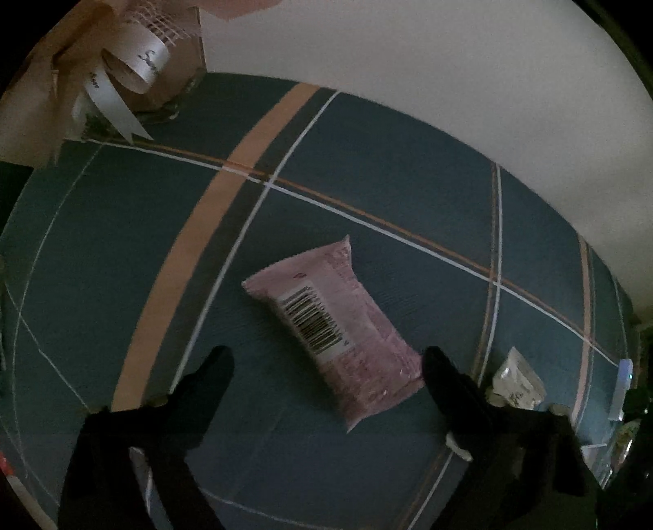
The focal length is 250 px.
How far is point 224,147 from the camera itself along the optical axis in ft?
0.586

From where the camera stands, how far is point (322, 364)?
118 millimetres

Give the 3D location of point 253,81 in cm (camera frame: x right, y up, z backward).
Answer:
(-8.2, 22.5, -21.0)

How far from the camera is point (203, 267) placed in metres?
0.151

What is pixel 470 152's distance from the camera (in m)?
0.215

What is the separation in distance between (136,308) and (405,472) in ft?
0.714

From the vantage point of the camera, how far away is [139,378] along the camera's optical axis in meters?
0.125

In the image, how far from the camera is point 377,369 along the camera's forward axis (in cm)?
11.7

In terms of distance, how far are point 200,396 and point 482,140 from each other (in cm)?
32.1

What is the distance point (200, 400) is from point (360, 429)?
0.334 ft

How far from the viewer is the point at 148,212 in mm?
156

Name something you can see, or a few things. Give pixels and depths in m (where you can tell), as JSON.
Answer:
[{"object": "pink snack packet", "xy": [339, 326], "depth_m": 0.117}, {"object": "blue plaid tablecloth", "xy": [367, 171], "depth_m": 0.186}, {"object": "small clear wrapper", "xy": [518, 379]}]

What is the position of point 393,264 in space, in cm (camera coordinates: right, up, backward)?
(4.6, 1.0, -16.6)

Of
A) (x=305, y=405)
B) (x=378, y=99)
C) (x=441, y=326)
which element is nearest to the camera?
(x=305, y=405)

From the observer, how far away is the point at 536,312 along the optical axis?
0.564 feet

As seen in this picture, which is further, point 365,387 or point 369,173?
point 369,173

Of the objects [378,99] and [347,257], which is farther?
[378,99]

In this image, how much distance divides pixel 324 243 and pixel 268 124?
12.9cm
